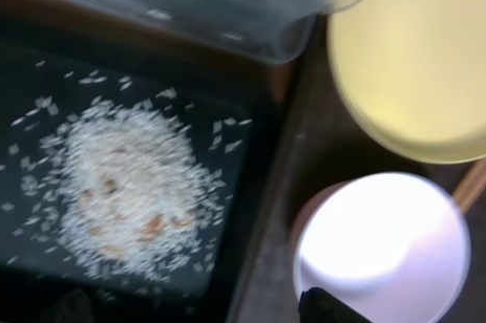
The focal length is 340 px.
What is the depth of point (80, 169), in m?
0.242
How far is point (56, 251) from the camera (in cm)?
25.1
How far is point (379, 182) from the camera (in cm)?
24.3
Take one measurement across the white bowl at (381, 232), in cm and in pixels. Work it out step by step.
Actual span ≈ 12.5 cm
Opposite edges: (300, 211), (464, 281)
Apparent span = √((464 - 300)² + (281 - 211)²) = 178 px
